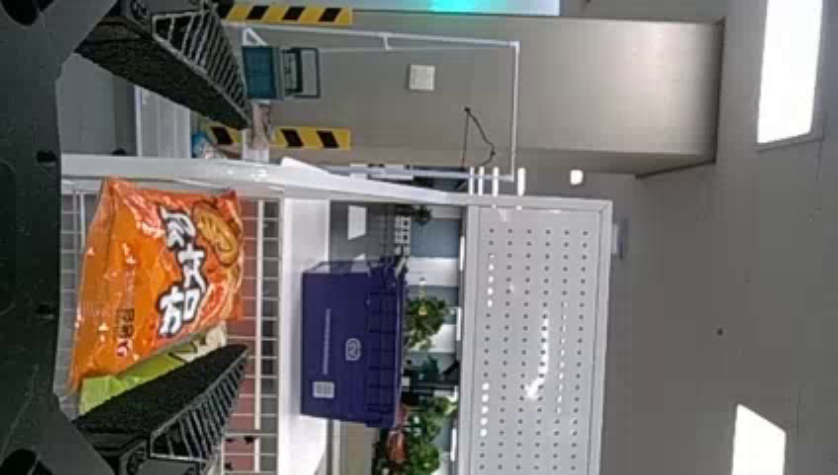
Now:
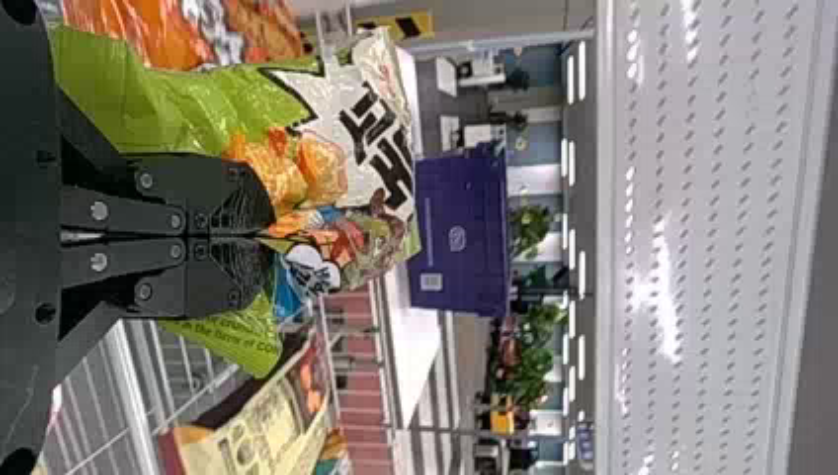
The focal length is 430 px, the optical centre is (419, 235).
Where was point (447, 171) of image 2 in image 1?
[349, 287]
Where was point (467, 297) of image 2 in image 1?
[357, 407]
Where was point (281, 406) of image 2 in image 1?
out of view
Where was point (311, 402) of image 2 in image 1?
out of view
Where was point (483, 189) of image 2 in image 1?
[380, 306]
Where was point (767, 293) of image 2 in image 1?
[576, 447]
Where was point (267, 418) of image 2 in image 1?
out of view
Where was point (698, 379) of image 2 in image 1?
out of view
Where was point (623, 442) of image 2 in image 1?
out of view
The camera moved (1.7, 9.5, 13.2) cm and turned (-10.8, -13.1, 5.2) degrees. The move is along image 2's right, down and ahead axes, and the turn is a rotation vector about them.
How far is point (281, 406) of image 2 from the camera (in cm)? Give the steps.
In image 1: out of view, so can't triangulate
Depth: about 38.4 cm
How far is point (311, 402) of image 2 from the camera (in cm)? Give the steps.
In image 1: out of view, so can't triangulate
Depth: about 43.7 cm
